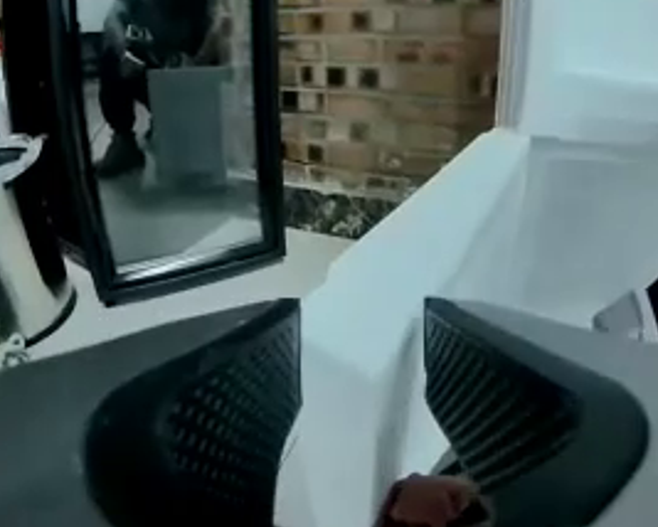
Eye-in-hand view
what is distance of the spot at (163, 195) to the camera It's 664 mm away.
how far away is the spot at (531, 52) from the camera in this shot Approximately 240 mm.
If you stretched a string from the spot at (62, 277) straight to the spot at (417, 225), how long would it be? 764 mm
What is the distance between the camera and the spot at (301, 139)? 827 mm.
